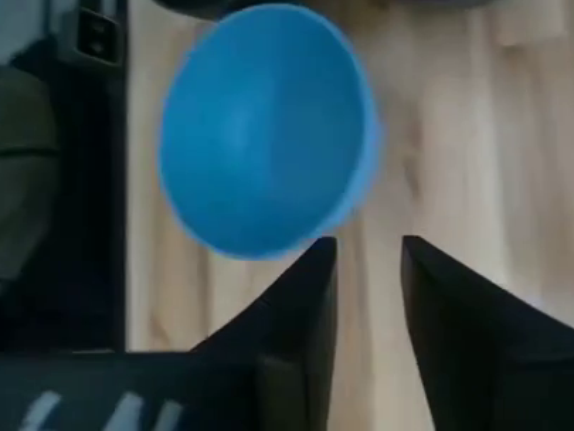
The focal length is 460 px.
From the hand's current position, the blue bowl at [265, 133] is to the left.
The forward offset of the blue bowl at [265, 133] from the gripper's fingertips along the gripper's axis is 232mm.
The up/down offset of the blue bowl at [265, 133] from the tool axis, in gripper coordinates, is 33mm down.
